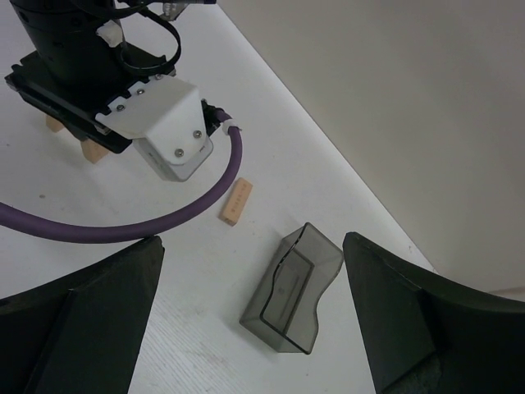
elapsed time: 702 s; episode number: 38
Do I correct left or right to get aligned with the translucent dark grey plastic container near [293, 289]? Answer in a sentence.
The translucent dark grey plastic container near [293, 289] lies to the gripper's right.

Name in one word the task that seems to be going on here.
Packing

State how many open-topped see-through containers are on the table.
There is one open-topped see-through container on the table.

If the hand keeps moving straight where it points, how far until the fingertips are level with the loose tan block near [235, 201] in mm? Roughly is fine. Answer in a sentence.
Only counting the approach direction, the loose tan block near [235, 201] is forward of the fingertip plane by 223 millimeters.

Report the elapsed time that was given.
The elapsed time is 702 s.

Estimate how far the loose tan block near [235, 201] sits to the left or right of the gripper tips. I need it in mm. Roughly is fine. Answer in a sentence.
Taken left-right from the claw, the loose tan block near [235, 201] is located 35 millimeters left.

What is the remaining forward travel for the fingers to reach the translucent dark grey plastic container near [293, 289] in mm? Roughly is fine. Answer in a sentence.
The forward distance from the fingertips along the approach axis to the translucent dark grey plastic container near [293, 289] is 126 millimeters.

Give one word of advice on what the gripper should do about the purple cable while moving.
Avoid

